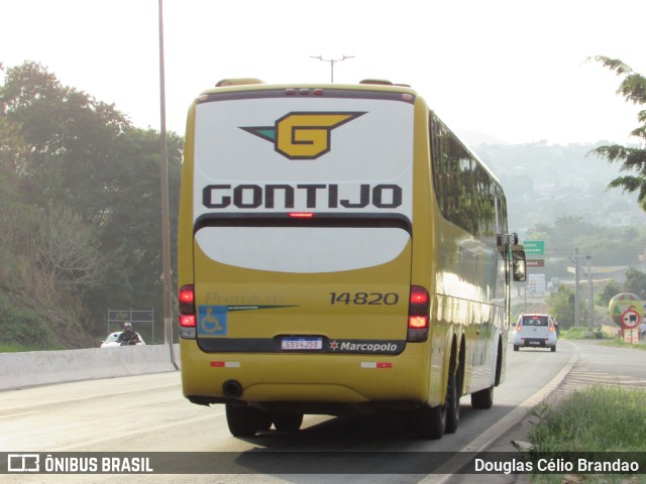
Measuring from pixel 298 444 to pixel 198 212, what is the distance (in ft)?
9.43

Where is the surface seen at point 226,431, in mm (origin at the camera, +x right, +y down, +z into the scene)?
(-1123, 2205, 14500)

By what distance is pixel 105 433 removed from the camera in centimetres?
1400

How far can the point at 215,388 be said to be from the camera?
11945 mm

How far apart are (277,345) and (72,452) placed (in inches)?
88.6

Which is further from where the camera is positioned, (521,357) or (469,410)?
(521,357)

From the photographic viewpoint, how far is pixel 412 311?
1175 centimetres

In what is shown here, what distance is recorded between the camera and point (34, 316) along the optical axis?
50.0 metres

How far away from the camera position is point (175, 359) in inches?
1421

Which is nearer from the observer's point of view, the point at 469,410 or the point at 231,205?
the point at 231,205

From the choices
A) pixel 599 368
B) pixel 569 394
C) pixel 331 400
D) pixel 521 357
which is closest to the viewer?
pixel 331 400

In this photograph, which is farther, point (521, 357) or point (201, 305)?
point (521, 357)

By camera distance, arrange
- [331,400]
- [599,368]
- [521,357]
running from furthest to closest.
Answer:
[521,357] → [599,368] → [331,400]

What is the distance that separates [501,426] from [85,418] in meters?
5.35

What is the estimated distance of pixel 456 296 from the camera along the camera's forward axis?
1408 centimetres

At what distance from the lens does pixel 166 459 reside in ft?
37.9

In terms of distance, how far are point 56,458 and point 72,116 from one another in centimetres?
6179

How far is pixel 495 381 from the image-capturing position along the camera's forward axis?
20797mm

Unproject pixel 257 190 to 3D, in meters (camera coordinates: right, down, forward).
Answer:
(-0.63, -0.50, 11.96)

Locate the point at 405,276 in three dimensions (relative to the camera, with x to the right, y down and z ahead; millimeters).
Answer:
(775, 328, 11727)

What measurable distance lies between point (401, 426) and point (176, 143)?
5927 centimetres

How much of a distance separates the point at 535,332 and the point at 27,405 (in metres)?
38.2

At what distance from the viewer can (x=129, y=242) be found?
69875 mm
